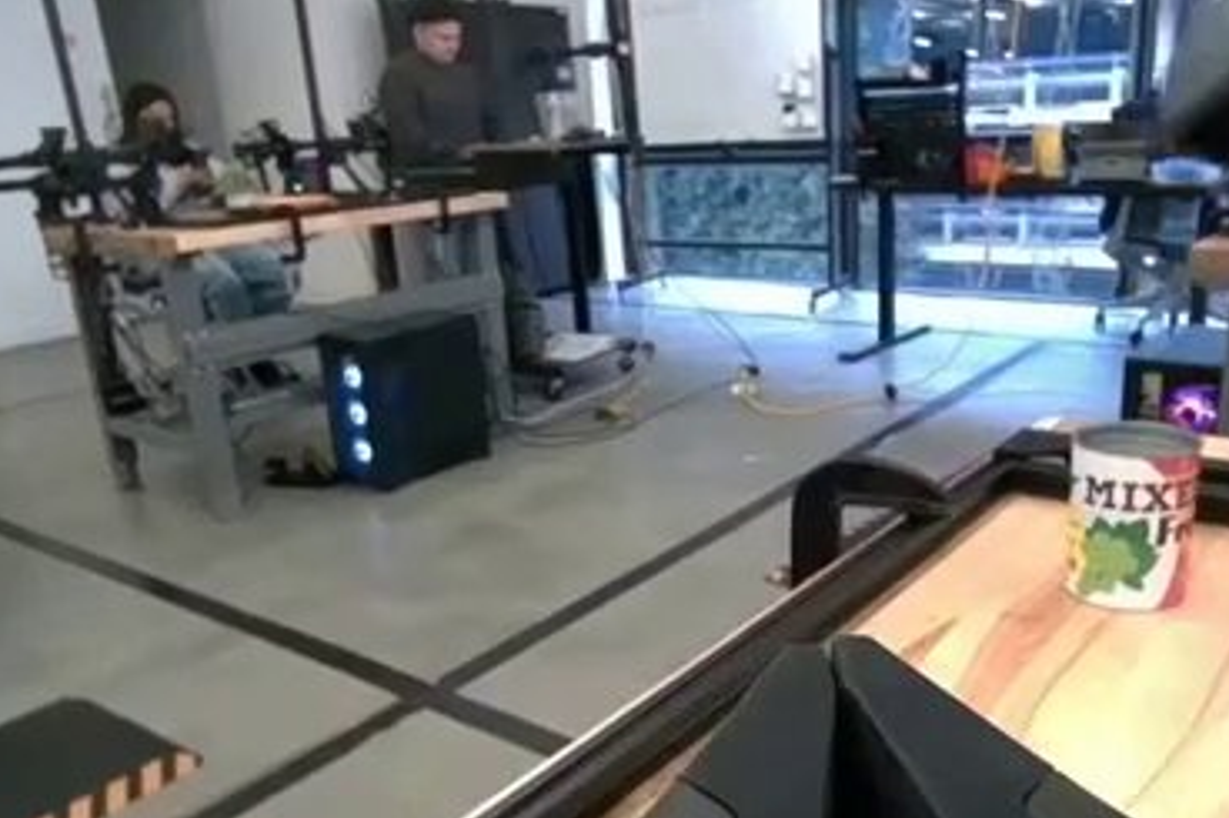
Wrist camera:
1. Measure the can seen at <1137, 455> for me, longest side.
10.0 cm.
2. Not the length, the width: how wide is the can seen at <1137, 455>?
5.9 cm.
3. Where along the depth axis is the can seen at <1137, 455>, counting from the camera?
55.6 cm.
